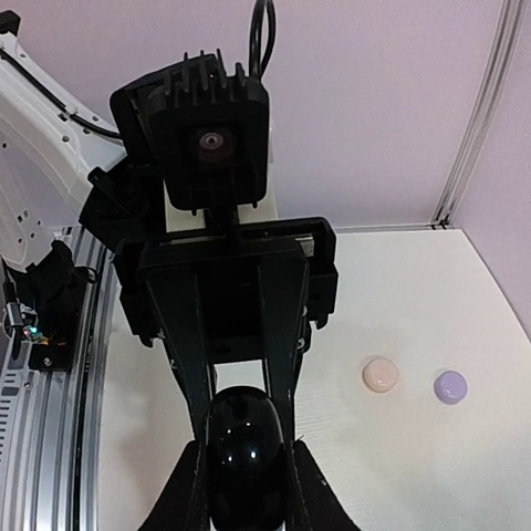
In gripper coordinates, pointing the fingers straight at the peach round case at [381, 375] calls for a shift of 19.3 centimeters to the right and 25.4 centimeters down.
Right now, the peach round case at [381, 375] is 44.5 centimeters from the gripper tips.
